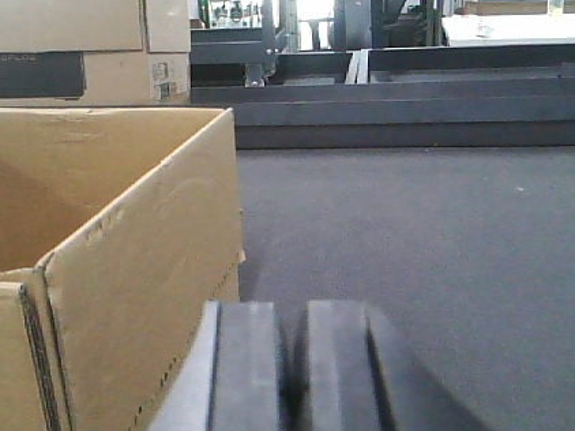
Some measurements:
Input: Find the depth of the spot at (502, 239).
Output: 76.2 cm
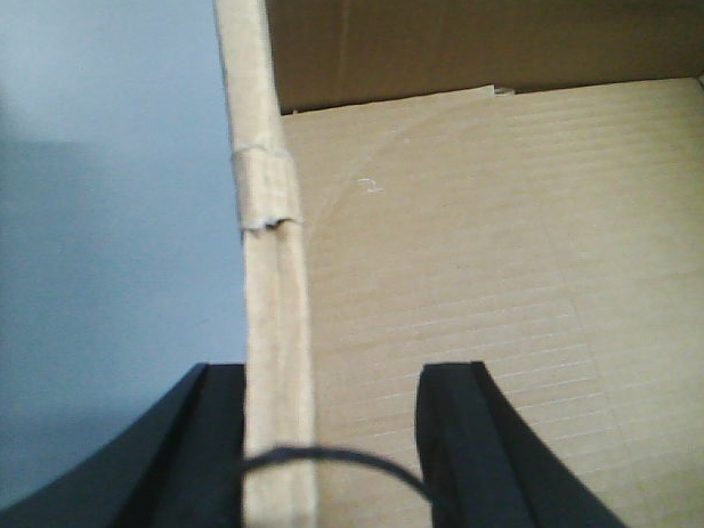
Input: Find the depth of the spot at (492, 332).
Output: 29.0 cm
